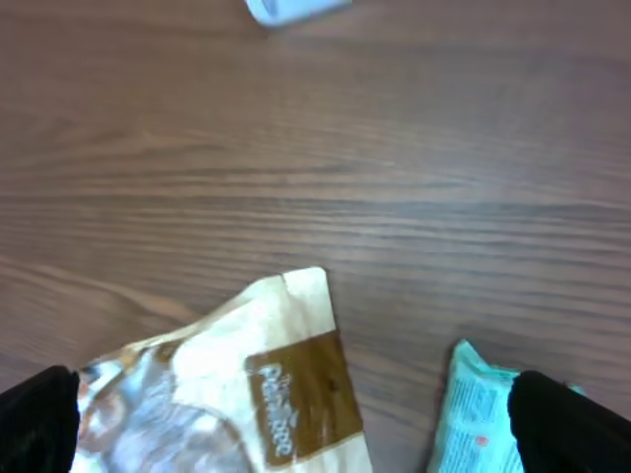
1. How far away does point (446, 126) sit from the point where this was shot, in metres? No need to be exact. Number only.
0.29
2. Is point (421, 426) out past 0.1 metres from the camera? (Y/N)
Y
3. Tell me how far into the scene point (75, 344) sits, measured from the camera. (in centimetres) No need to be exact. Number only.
32
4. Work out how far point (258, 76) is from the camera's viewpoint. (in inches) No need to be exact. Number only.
12
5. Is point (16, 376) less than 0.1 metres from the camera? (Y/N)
N
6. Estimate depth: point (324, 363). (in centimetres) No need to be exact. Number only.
27
